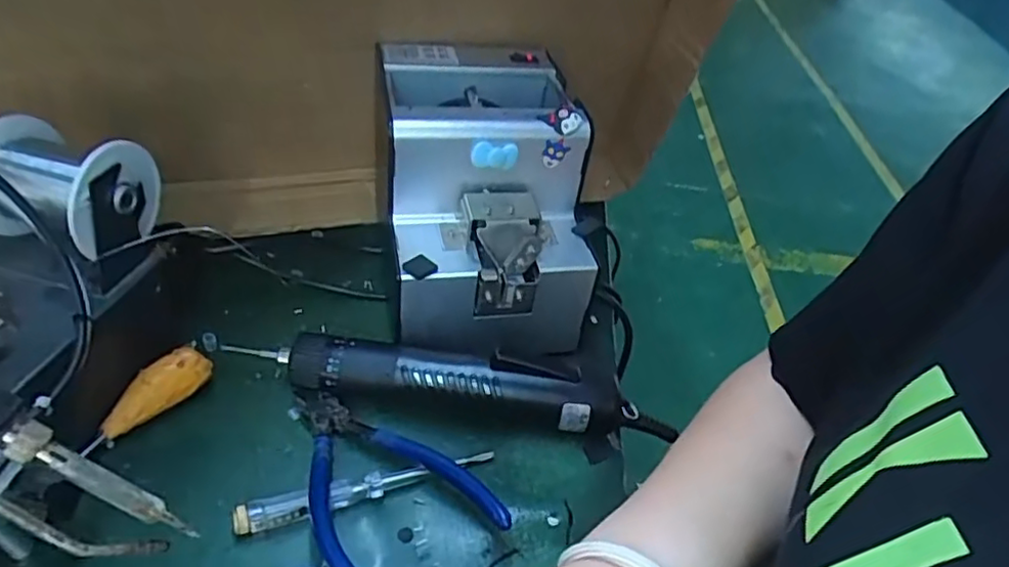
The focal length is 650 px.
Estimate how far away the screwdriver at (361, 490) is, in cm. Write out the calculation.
Opposite edges: (231, 527), (494, 452)
Real span across the line of sight ≈ 14.7 cm
Apparent span = √((494 − 231)² + (527 − 452)²) = 273 px
Distance from the camera = focal length × real span ÷ apparent span = 650 × 14.7 ÷ 273 = 35.0 cm
